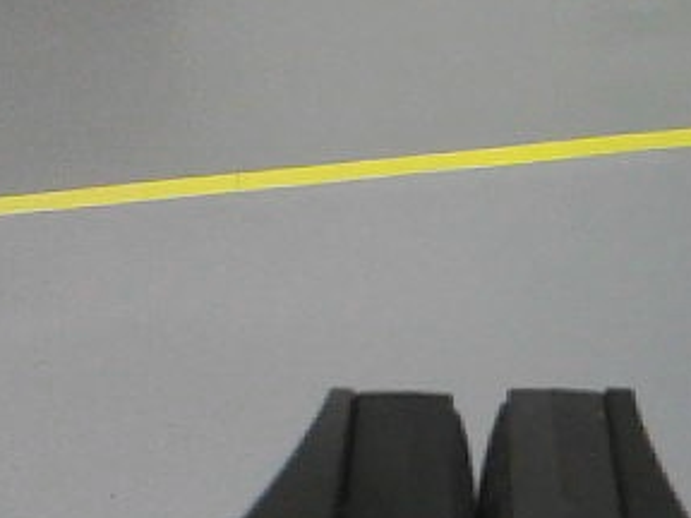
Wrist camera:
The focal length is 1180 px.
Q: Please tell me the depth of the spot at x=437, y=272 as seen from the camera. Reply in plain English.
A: 5.3 ft or so.
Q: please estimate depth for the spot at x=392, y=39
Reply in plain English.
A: 7.2 ft.
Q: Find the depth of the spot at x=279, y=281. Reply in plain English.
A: The camera is 5.3 ft from the spot at x=279, y=281.
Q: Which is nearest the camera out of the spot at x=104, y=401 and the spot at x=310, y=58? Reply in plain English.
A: The spot at x=104, y=401 is closest.
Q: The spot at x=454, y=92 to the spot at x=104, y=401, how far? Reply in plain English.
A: The distance is about 2.8 ft.
